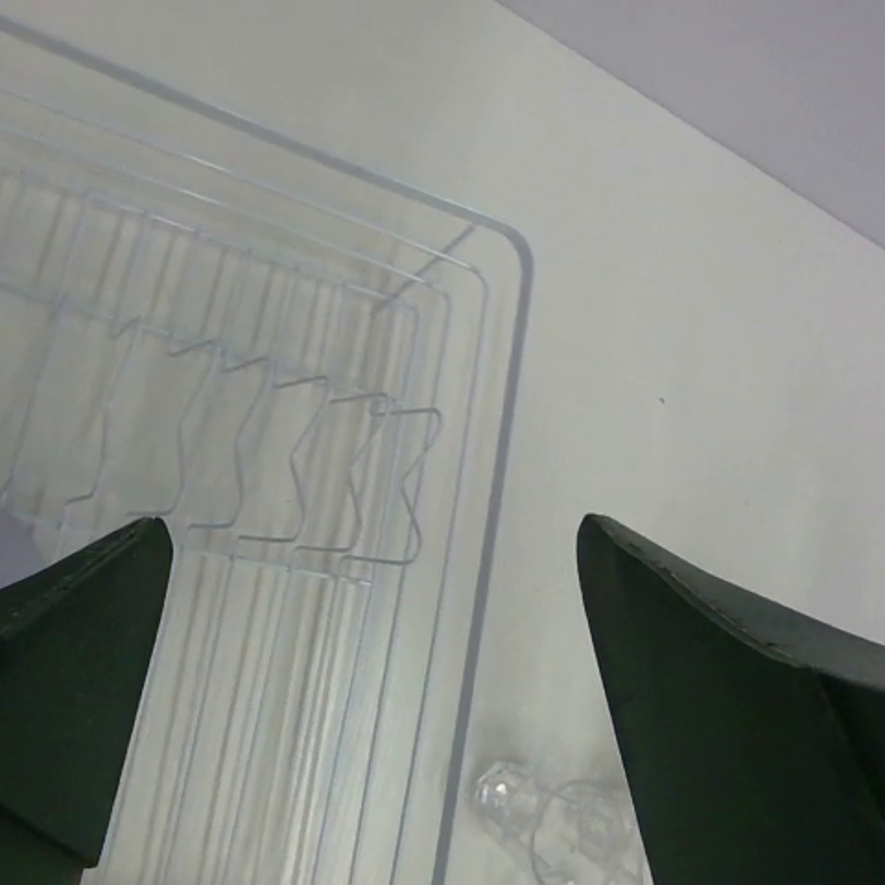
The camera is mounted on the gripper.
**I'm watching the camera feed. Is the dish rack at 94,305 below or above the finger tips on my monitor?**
Above

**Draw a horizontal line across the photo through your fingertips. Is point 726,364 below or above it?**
Above

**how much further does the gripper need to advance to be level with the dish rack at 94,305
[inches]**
Roughly 9 inches

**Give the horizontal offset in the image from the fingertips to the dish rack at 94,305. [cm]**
15 centimetres to the left

